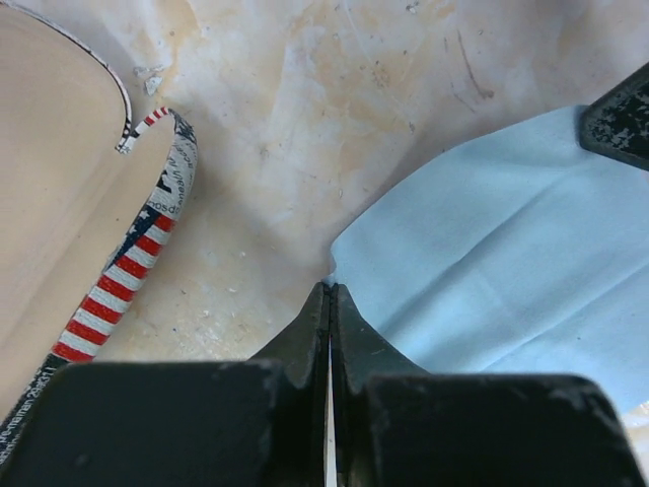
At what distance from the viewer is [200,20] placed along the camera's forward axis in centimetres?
14.7

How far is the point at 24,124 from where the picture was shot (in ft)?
0.493

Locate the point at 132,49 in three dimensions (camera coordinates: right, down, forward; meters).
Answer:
(-0.075, -0.074, 0.150)

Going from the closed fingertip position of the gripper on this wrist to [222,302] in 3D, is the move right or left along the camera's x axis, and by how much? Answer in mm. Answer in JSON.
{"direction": "left", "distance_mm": 45}

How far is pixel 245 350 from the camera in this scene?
16.4cm

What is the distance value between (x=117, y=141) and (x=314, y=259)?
8.6cm

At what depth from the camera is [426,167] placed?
148mm

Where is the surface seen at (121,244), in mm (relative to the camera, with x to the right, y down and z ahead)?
(-56, 0, 106)

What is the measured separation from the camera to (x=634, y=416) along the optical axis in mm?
162

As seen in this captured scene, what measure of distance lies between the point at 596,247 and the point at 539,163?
0.040 meters

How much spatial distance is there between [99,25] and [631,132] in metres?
0.182

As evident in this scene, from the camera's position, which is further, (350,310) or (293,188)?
(293,188)

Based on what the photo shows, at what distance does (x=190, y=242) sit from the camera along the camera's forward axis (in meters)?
0.159

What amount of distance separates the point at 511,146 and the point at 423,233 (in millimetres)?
44

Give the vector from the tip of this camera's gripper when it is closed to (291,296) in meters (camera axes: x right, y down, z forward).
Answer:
(-0.016, 0.002, 0.011)

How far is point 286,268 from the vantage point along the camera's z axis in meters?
0.159

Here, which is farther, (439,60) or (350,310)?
(439,60)

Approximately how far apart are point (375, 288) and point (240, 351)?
0.062m

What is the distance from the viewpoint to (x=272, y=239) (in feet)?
0.517

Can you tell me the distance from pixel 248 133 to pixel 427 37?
7.6cm

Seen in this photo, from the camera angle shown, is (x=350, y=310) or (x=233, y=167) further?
(x=233, y=167)

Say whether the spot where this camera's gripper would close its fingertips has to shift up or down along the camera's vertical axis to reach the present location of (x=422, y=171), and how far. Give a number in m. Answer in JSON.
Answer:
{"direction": "up", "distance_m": 0.046}

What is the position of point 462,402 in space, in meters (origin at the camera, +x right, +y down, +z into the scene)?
(0.011, 0.013, 0.032)

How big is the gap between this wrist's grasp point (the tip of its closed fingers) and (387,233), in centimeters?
3.2

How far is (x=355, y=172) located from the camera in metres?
0.153
